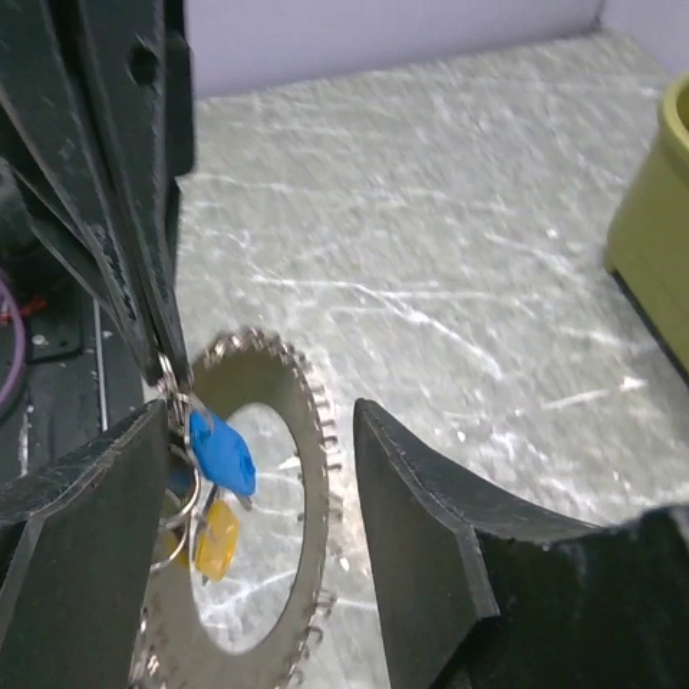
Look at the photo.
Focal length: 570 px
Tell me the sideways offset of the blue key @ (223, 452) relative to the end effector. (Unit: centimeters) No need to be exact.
Best guess: 1 cm to the left.
